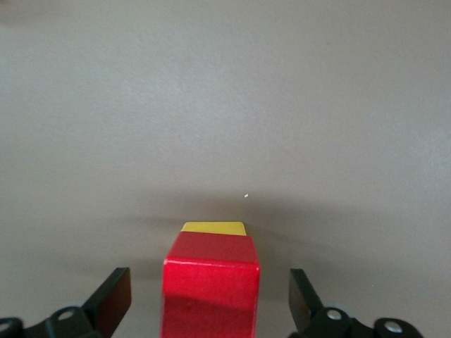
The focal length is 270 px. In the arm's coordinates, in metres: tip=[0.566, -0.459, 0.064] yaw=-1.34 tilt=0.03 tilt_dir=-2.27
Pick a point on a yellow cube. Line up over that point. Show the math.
Yellow cube: pixel (213, 228)
Going straight down, the gripper lands at: (210, 275)
Offset right in the image ≈ 0.000 m
Offset up in the image ≈ 0.013 m
Image right, in the arm's axes = (cos(yaw), sin(yaw)) = (cos(-1.34), sin(-1.34)) = (0.229, -0.973)
Image up, in the arm's axes = (-sin(yaw), cos(yaw)) = (0.973, 0.229)
Move = offset right × image right + offset up × image up = 0.000 × (0.229, -0.973) + 0.013 × (0.973, 0.229) = (0.013, 0.003) m
Target = tip + move = (0.566, -0.459) + (0.013, 0.003) = (0.579, -0.456) m
Distance to move = √(0.013² + 0.003²) = 0.013 m
Already lined up (within 0.02 m)? 0.013 < 0.02, so yes
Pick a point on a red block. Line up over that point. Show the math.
Red block: pixel (212, 285)
Going straight down, the gripper lands at: (210, 275)
Offset right in the image ≈ 0.002 m
Offset up in the image ≈ 0.005 m (as if seen from straight overhead; perspective puts the point's pixel below the landing spot)
Image right, in the arm's axes = (cos(yaw), sin(yaw)) = (cos(-1.34), sin(-1.34)) = (0.229, -0.973)
Image up, in the arm's axes = (-sin(yaw), cos(yaw)) = (0.973, 0.229)
Move = offset right × image right + offset up × image up = 0.002 × (0.229, -0.973) + 0.005 × (0.973, 0.229) = (0.005, -0.001) m
Target = tip + move = (0.566, -0.459) + (0.005, -0.001) = (0.571, -0.460) m
Distance to move = √(0.005² + (-0.001)²) = 0.005 m
Already lined up (within 0.02 m)? 0.005 < 0.02, so yes
